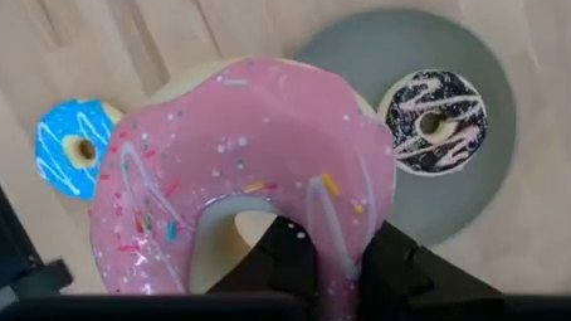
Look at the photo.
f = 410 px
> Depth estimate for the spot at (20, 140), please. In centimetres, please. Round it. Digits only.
35
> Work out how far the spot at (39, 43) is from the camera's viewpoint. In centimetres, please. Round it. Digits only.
33
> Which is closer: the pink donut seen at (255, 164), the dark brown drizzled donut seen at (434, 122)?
pink donut
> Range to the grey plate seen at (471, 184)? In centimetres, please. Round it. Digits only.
33
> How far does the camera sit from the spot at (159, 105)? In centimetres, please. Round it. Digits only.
9
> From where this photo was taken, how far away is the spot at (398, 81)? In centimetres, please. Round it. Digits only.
32
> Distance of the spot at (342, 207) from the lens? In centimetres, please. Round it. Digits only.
8
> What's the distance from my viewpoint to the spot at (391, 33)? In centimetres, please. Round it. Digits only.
32
